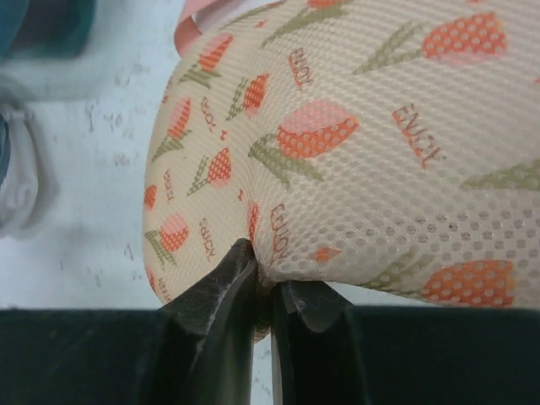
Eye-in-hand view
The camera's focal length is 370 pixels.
Prompt: How much space is there between your fingertips and the fabric @ column 390, row 137 (millimeters)? Roughly is fine.
Response: approx. 70 millimeters

Prompt: Sideways move to line up with the blue plastic bin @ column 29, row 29, please. [millimeters] Roughly is fine.
Response: left 169 millimeters

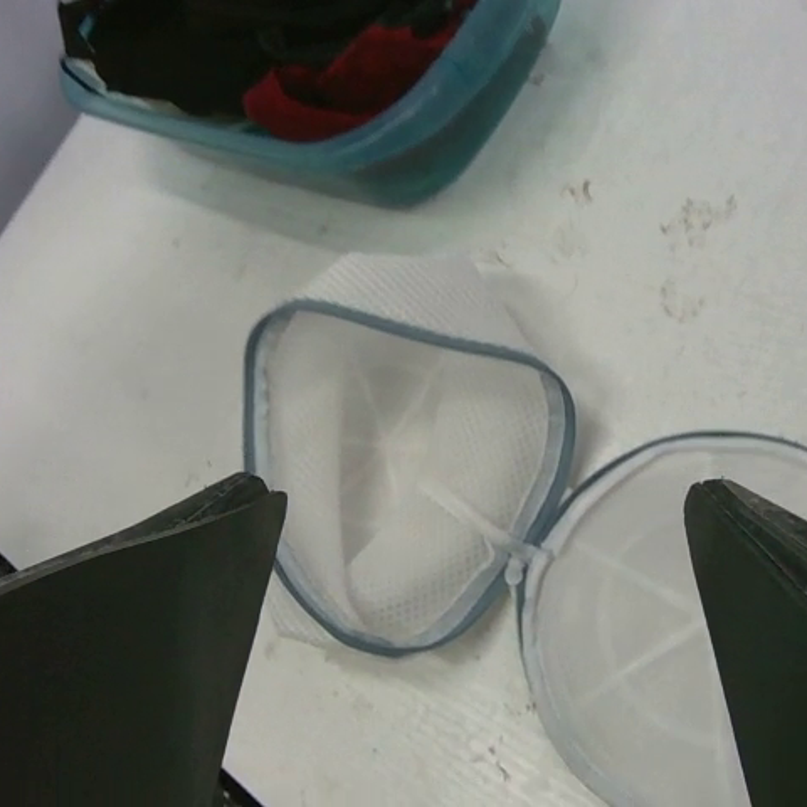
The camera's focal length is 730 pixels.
Prompt: How much space is there between your fingertips and the blue plastic bin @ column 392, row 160 (millimeters)? Roughly is fine.
Response: approx. 289 millimeters

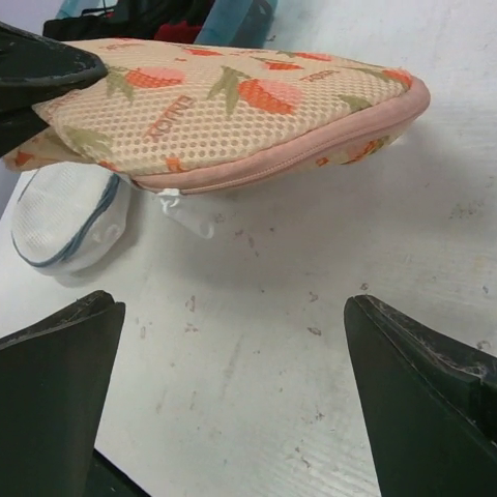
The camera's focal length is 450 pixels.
Prompt: How much space is there between your fingertips and the fabric @ column 193, row 106 (millimeters)? Roughly is fine.
Response: approx. 69 millimeters

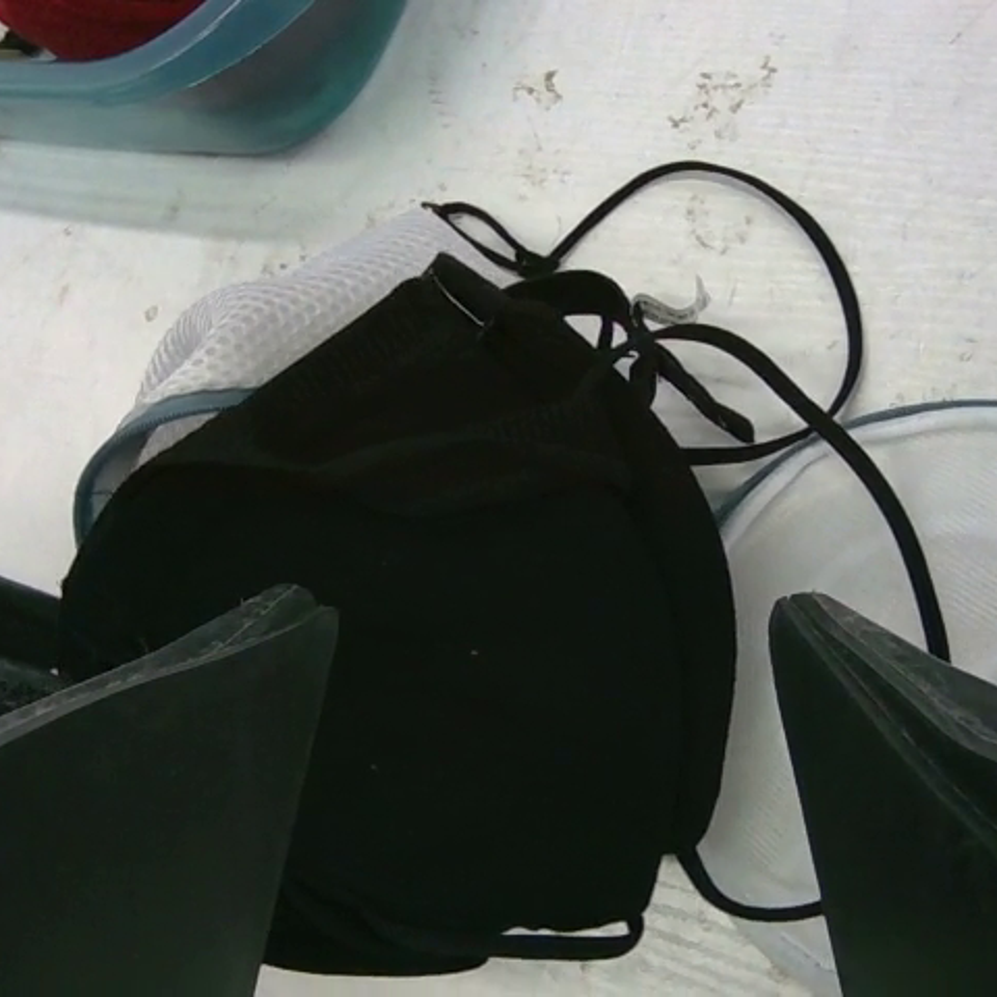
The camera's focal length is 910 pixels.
Prompt: How much space is there between your fingertips and the blue plastic bin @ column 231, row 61 (millimeters)? Roughly is fine.
Response: approx. 230 millimeters

